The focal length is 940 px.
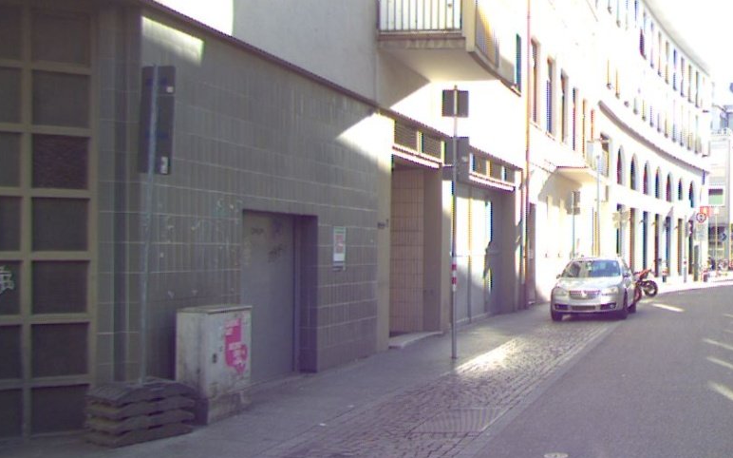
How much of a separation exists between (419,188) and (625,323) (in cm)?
514

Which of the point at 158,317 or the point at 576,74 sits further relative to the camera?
the point at 576,74

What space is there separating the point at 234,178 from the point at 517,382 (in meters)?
3.83

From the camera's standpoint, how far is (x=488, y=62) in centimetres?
1431

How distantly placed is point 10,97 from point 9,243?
1.14 m

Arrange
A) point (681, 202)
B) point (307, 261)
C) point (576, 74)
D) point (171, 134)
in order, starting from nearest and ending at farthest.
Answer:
point (171, 134) < point (307, 261) < point (576, 74) < point (681, 202)

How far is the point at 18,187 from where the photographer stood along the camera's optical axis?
8.40m

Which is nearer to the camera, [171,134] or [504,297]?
[171,134]

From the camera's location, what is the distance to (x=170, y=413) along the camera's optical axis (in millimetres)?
8403

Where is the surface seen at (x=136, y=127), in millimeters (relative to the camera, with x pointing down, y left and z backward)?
(-831, 1915, -8698)

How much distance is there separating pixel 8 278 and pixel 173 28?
2.55 meters

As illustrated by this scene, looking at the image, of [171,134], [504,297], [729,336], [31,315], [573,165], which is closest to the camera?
[31,315]

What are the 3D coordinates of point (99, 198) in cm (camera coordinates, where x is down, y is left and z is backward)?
(-24, 219, -860)

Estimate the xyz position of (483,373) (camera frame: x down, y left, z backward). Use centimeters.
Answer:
(177, -150, -1193)

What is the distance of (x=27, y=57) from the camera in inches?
332

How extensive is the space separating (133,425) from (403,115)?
325 inches

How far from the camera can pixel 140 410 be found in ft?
26.7

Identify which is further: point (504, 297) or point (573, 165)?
point (573, 165)

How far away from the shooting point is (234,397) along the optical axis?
9276 millimetres

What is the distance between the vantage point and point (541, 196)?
26.7m

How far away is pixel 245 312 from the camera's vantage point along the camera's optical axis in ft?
36.4

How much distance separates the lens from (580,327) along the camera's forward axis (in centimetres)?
1808

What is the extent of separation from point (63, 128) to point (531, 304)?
17.8 meters
